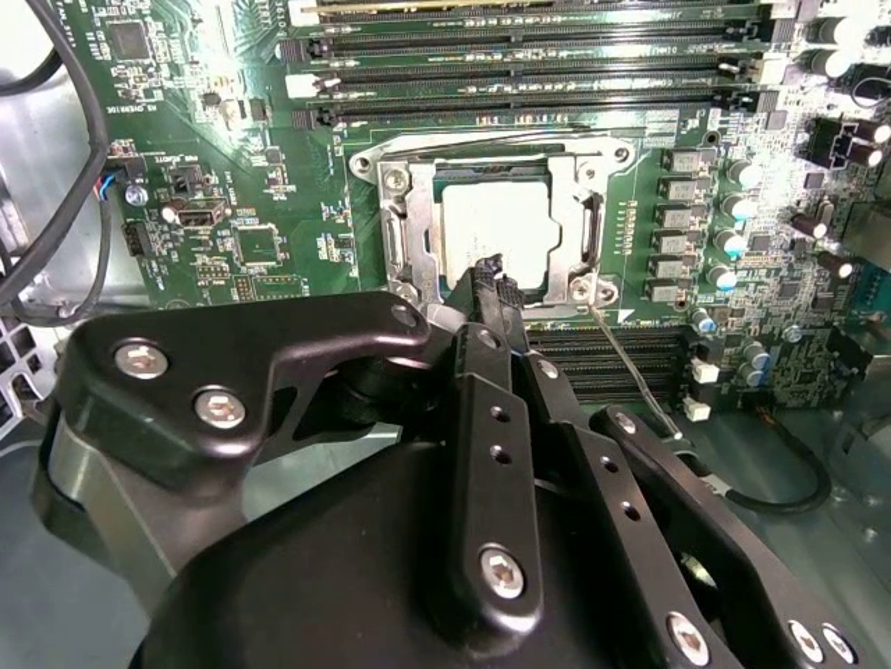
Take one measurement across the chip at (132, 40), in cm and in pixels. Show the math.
True size ≈ 1.2 cm
Edges: (110, 40), (146, 40)
Apparent size = 146 − 110 = 36 px
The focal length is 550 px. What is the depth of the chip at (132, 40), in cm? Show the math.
Depth = focal length × true size ÷ apparent size = 550 × 1.2 ÷ 36 = 18.3 cm
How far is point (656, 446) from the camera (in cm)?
11.8
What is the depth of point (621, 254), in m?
0.218
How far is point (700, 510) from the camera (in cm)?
10.2
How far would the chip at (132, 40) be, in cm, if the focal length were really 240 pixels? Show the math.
Depth = focal length × true size ÷ apparent size = 240 × 1.2 ÷ 36 = 8.0 cm
